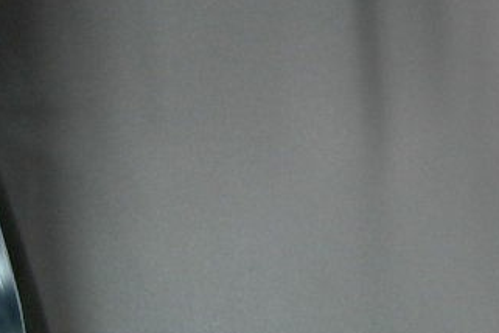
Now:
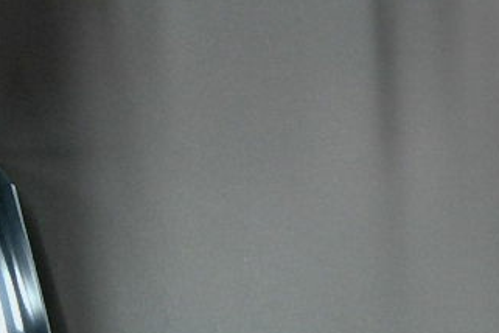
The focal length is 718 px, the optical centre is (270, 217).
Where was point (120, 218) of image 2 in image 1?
[91, 179]
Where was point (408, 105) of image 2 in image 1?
[387, 55]
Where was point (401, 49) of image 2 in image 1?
out of view
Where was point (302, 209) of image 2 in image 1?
[279, 166]
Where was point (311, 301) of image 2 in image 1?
[291, 261]
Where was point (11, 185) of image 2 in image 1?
out of view
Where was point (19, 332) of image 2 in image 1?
out of view
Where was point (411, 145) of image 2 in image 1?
[391, 98]
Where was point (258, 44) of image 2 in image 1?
out of view
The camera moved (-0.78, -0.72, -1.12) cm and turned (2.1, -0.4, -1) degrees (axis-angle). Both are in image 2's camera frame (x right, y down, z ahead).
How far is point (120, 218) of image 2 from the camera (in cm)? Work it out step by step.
In image 1: (91, 179)
Lens distortion: small
Corrected for the turn = (91, 179) rotated by (-2.1, 0.4, 1) degrees = (97, 202)
Disparity in x = 97 - 120 = -23 px
Pixels from centre = 97 - 270 = -173 px
Depth = (focal length * move right - pixels from centre * move ahead) / disparity = (718 * (-0.78) - (-173) * (-1.12)) / (-23) = (-560.04 - 193.76) / (-23) = -753.8 / (-23) = 32.8 cm
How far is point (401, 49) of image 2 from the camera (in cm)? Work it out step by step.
In image 1: out of view, so can't triangulate
Depth ~ 32.7 cm
